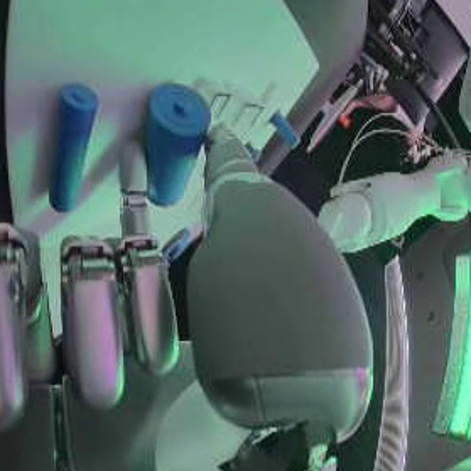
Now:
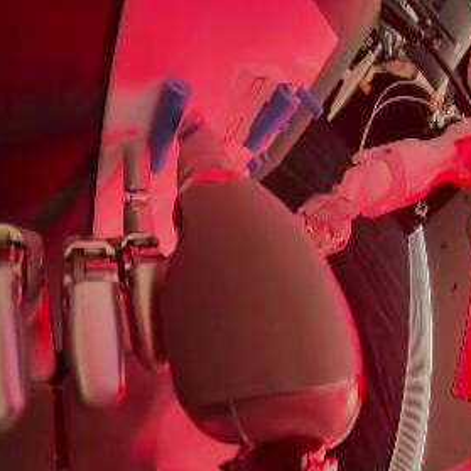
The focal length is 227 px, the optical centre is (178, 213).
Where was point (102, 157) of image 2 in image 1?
[16, 184]
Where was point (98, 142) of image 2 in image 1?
[10, 166]
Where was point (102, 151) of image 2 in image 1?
[15, 176]
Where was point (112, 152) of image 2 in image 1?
[30, 179]
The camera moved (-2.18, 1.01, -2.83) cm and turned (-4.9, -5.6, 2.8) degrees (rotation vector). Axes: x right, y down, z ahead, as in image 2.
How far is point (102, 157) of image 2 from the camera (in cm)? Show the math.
In image 1: (16, 184)
Lens distortion: too large to triangulate
Depth by eye ≈ 12.0 cm
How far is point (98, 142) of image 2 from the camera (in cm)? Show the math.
In image 1: (10, 166)
Lens distortion: too large to triangulate
Depth by eye ≈ 11.4 cm
